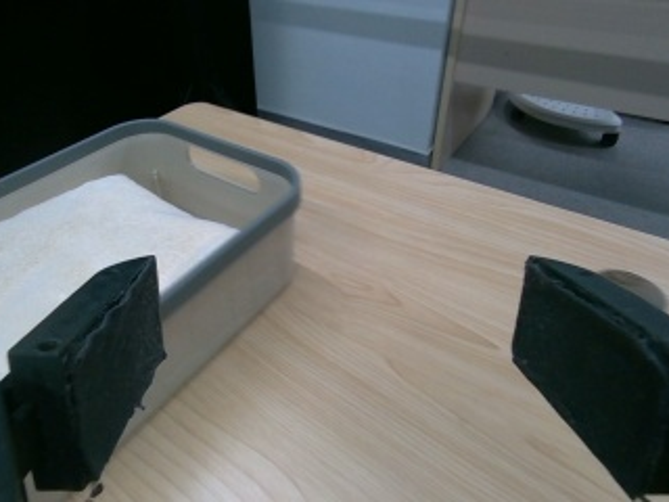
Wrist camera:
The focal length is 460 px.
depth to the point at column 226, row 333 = 0.299 metres
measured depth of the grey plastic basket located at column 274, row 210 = 0.281 metres
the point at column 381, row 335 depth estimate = 0.317 metres
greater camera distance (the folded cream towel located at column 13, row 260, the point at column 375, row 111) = The point at column 375, row 111
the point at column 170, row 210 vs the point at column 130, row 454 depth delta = 0.079 metres
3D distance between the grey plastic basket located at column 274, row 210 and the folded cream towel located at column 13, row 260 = 0.175 metres
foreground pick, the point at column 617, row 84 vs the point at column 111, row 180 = The point at column 111, row 180
